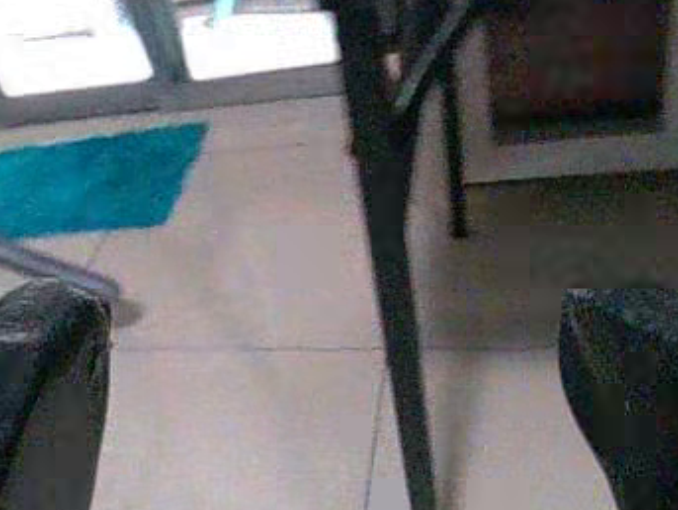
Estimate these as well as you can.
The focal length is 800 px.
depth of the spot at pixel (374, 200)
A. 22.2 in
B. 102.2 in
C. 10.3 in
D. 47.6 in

A

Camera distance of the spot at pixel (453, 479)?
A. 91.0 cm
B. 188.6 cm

A

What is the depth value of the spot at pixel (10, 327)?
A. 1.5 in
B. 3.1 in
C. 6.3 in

B

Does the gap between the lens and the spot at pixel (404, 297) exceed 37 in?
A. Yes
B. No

B

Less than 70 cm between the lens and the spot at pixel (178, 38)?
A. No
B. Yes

A

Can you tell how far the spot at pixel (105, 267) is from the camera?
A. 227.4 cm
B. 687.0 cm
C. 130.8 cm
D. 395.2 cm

C

